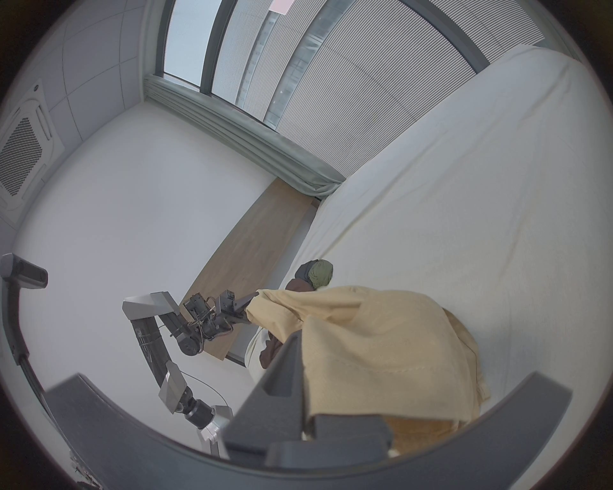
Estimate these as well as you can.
- Quick one: depth of pixel (208, 189) in inches? Tell me briefly.
- 45.4 inches or so.
- Pick the farther one: pixel (237, 175) or pixel (240, 272). Tell me briefly.
- Looks like pixel (237, 175).
- does pixel (340, 193) sit further than 80 inches away from the lens
- no
- At what distance from the camera does pixel (162, 255) appear in inches? Tell me briefly.
- About 34.7 inches.
